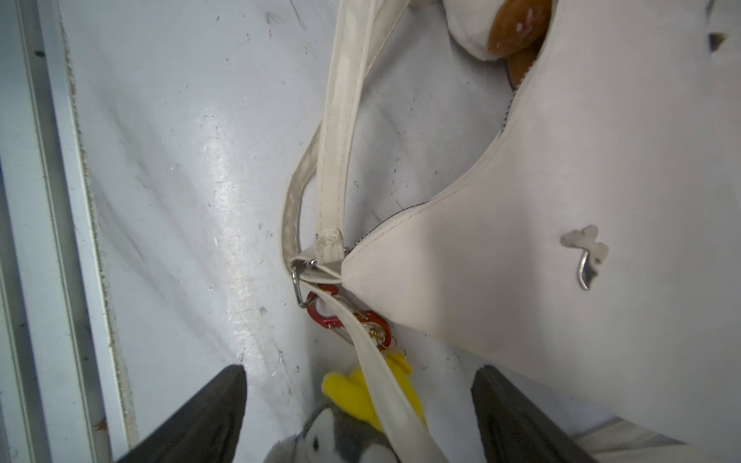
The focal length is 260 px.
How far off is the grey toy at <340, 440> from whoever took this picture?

10.0 cm

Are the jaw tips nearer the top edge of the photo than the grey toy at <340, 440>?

Yes

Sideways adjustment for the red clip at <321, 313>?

Left 2.3 cm

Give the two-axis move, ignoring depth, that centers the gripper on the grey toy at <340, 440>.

Left 0.8 cm, down 2.4 cm

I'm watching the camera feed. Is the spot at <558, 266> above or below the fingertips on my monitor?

Above

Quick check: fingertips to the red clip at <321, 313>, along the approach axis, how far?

5.0 cm

